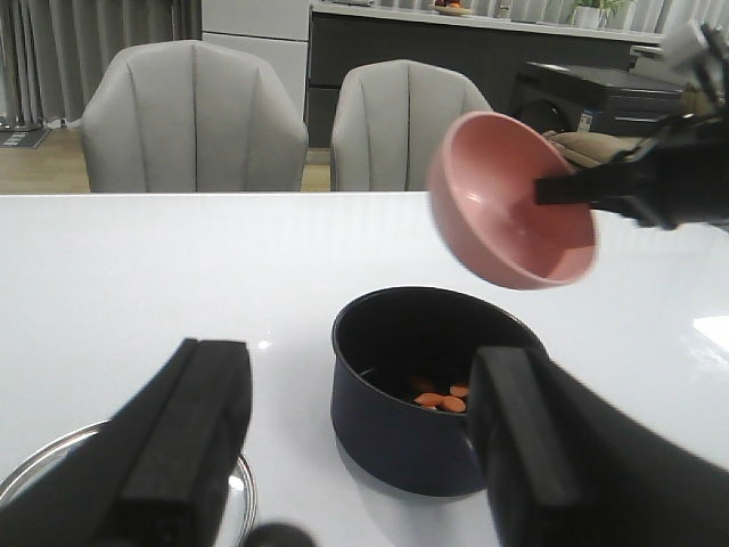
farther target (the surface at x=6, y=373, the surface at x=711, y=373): the surface at x=711, y=373
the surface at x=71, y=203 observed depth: 80.9 cm
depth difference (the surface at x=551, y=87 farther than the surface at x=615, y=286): 141.9 cm
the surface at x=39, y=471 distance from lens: 39.5 cm
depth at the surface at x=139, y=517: 7.5 cm
